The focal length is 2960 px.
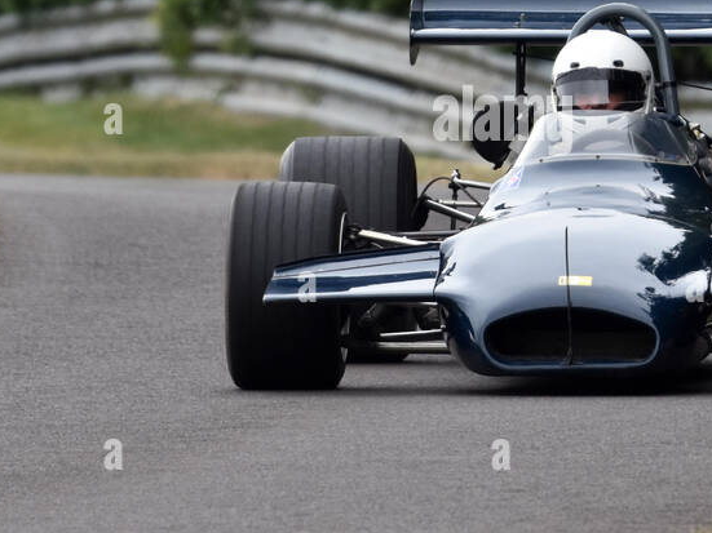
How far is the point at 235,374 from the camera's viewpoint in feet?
37.1

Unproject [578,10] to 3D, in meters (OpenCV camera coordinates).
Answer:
(0.97, -1.12, 12.86)

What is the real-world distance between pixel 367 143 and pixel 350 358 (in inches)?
42.3

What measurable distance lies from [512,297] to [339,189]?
1.50 m

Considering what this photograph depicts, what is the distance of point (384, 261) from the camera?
36.2 feet

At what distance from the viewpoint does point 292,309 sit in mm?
11089

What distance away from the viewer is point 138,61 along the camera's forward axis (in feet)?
103

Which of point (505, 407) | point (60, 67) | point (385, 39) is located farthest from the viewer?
point (60, 67)

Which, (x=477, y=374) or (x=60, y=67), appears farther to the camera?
(x=60, y=67)

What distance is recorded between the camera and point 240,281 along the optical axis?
36.7 ft

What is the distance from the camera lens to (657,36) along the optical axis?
12.3m

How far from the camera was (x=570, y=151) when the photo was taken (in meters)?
11.4

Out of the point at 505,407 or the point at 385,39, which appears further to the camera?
the point at 385,39

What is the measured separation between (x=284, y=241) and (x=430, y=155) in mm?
13970

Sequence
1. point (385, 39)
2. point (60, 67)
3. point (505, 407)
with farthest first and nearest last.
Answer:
point (60, 67) > point (385, 39) > point (505, 407)

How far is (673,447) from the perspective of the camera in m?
9.41

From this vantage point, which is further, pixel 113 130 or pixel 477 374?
pixel 113 130

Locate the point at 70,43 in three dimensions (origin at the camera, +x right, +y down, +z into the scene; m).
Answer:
(-3.12, -2.44, 32.45)

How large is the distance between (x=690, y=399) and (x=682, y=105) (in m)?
12.8

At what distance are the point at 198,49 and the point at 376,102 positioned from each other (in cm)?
418

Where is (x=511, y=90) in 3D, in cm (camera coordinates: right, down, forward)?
(128, -146, 2445)

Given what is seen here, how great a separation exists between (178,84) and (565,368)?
2044cm

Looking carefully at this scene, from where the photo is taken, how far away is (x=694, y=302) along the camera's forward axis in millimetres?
10314
